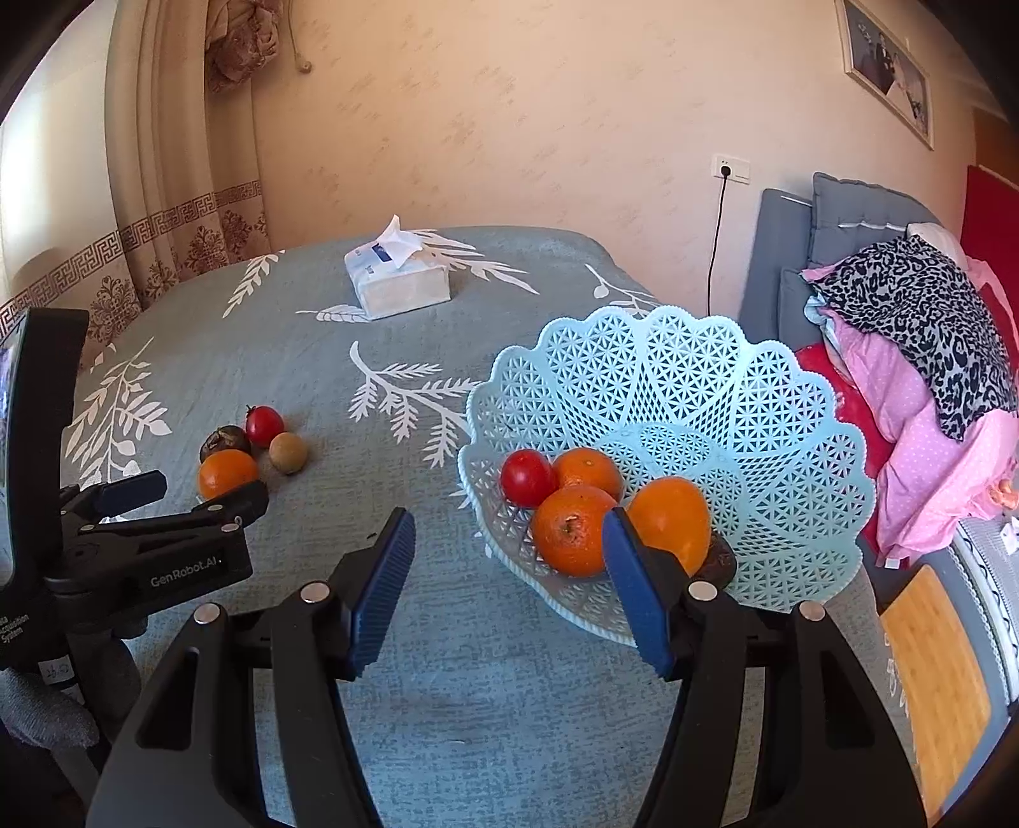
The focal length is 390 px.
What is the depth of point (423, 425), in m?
0.257
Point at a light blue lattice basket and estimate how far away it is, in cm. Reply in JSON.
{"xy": [670, 392], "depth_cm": 25.1}
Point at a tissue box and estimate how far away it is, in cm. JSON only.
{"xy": [419, 283], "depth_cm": 37.1}
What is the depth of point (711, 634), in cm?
5.9
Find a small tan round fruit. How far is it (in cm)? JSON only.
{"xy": [288, 452], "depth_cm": 21.6}
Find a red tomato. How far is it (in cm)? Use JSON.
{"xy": [528, 478], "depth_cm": 17.1}
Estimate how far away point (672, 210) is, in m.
1.104
